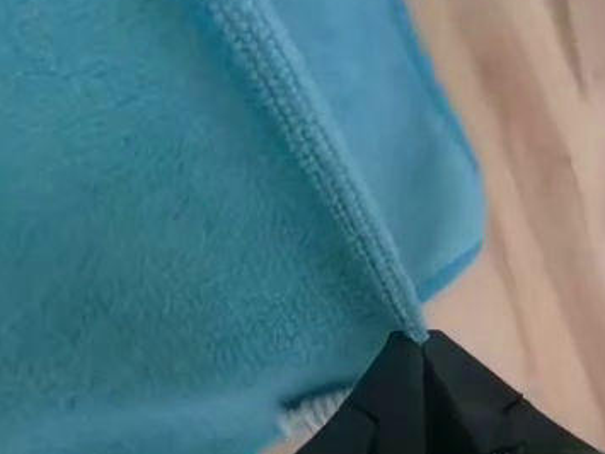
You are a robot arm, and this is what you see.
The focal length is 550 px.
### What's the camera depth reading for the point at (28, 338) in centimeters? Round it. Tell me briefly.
The depth is 12 cm.

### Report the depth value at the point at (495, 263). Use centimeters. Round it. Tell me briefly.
Estimated at 19 cm.

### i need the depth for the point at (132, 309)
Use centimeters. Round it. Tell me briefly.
Its depth is about 13 cm.

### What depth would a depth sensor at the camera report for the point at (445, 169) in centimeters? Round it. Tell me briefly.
I'd estimate 17 cm.

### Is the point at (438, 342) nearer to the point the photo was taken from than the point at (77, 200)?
yep

